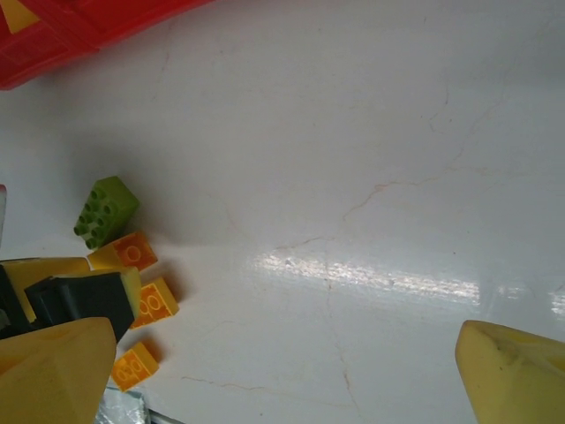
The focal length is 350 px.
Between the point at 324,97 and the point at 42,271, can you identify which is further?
the point at 42,271

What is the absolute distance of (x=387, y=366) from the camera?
23.0cm

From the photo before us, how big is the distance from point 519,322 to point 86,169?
1.096 feet

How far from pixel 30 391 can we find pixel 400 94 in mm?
182

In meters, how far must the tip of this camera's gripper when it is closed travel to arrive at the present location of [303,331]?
0.167

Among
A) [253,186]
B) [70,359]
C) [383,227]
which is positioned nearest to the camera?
[70,359]

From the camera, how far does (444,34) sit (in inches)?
6.34

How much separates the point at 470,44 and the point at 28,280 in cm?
32.2

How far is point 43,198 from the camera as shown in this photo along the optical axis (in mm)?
342

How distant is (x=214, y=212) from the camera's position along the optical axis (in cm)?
25.4

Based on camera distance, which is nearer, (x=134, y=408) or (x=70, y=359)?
(x=70, y=359)

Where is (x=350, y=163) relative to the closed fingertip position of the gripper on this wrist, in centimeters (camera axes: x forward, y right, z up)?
(10.5, 3.9, 6.1)

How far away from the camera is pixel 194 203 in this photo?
259 mm

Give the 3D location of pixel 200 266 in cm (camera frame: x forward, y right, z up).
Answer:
(27.6, -6.4, -4.3)

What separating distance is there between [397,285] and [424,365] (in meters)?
0.057

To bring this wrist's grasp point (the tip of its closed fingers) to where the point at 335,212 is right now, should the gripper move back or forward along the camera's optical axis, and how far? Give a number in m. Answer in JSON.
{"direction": "forward", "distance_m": 0.118}

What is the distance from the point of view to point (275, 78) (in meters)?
0.203

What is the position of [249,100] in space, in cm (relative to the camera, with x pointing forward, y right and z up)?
(21.4, -1.9, 6.9)

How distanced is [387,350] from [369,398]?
1.84 inches

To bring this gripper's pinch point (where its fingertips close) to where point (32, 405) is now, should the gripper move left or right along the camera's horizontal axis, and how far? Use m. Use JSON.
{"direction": "left", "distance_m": 0.049}

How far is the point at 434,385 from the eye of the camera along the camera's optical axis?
0.219m

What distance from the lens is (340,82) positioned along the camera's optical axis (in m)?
0.188

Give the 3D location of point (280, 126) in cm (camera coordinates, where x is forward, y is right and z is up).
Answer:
(21.1, 0.0, 5.2)

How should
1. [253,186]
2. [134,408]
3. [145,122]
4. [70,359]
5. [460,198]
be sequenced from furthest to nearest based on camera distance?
1. [134,408]
2. [145,122]
3. [253,186]
4. [460,198]
5. [70,359]

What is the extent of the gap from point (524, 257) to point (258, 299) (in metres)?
0.171

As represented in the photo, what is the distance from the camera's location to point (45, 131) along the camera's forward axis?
310mm
